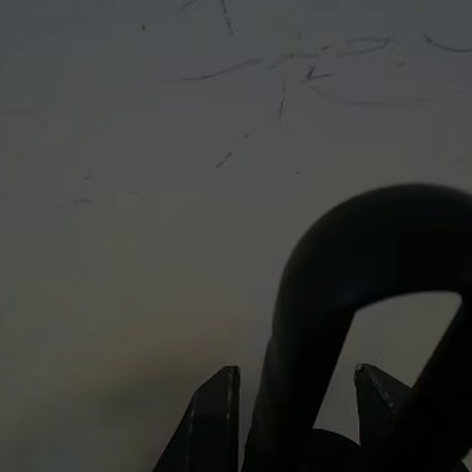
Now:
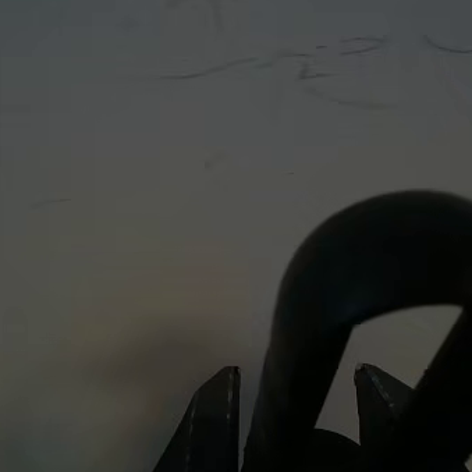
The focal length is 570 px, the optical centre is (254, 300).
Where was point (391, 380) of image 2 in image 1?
on the gripper
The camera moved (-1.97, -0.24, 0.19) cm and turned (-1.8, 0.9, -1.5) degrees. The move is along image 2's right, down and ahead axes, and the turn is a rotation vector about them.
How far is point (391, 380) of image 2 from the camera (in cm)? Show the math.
Same point in image 1: it moves with the camera, so can't triangulate
Depth by eye ≈ 9.4 cm
